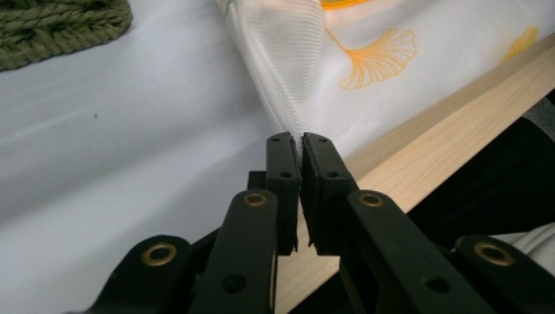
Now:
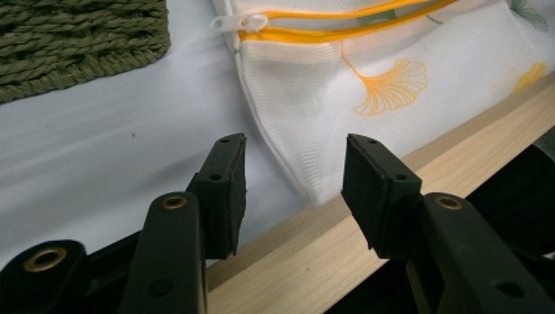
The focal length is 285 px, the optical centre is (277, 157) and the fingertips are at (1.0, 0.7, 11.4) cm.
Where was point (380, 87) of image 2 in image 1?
[366, 58]
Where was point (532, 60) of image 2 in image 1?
[524, 24]
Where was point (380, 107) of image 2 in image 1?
[366, 80]
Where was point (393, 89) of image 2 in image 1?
[380, 59]
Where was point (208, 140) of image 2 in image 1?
[180, 120]
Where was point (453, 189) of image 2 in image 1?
[443, 162]
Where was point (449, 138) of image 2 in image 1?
[439, 110]
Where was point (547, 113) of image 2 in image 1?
[540, 81]
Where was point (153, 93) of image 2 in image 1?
[116, 72]
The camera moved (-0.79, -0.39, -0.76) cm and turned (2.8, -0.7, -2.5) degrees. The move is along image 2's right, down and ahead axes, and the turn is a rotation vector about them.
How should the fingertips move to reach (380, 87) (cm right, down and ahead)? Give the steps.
Match in image 1: (366, 58)
Lens distortion: small
Without the rotation = (366, 58) rotated by (-2.8, 0.7, 2.5) degrees = (372, 77)
Parallax in y = 77 - 87 = -10 px
Pixels from centre = 77 - 157 = -80 px
Depth = (focal length * move down - pixels from centre * move ahead) / parallax = (285 * (-0.39) - (-80) * (-0.76)) / (-10) = (-111.15 - 60.8) / (-10) = -171.95 / (-10) = 17.2 cm
Right of the camera = (x - centre x) * depth / focal length = (380 - 277) * 17.2 / 285 = 6.2 cm
Down from the camera = (y - centre y) * depth / focal length = (87 - 157) * 17.2 / 285 = -4.2 cm
Offset = (right, down, depth) - fingertips = (6.2, -4.2, 17.2) - (1.0, 0.7, 11.4) = (5.2, -4.9, 5.8) cm
Is that point where the fingertips would close? no
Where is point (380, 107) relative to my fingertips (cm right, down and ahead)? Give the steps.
Match in image 1: (366, 80)
Lens distortion: small
Without the rotation = (366, 80) rotated by (-2.8, 0.7, 2.5) degrees = (372, 98)
Parallax in y = 98 - 107 = -9 px, too small to triangulate
Depth by eye: about 16.1 cm
Right of the camera = (x - centre x) * depth / focal length = (380 - 277) * 16.1 / 285 = 5.8 cm
Down from the camera = (y - centre y) * depth / focal length = (107 - 157) * 16.1 / 285 = -2.8 cm
Offset = (right, down, depth) - fingertips = (5.8, -2.8, 16.1) - (1.0, 0.7, 11.4) = (4.8, -3.5, 4.7) cm
Is that point where the fingertips would close? no
